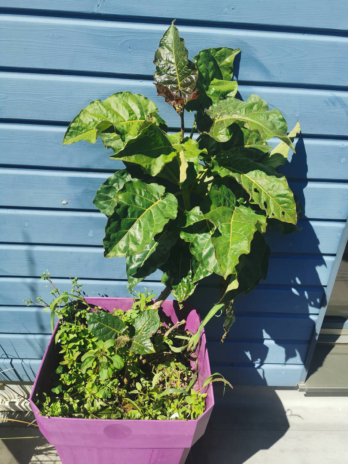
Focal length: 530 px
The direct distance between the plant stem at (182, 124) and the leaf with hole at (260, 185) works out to 27 centimeters.
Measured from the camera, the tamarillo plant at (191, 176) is 136 centimeters away.
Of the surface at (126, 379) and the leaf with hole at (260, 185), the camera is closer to the leaf with hole at (260, 185).
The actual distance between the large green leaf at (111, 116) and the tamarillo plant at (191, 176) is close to 26 centimeters.
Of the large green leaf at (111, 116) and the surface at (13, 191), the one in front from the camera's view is the large green leaf at (111, 116).
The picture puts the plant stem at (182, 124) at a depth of 143 centimeters.
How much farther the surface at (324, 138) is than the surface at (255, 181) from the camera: 31 centimeters.
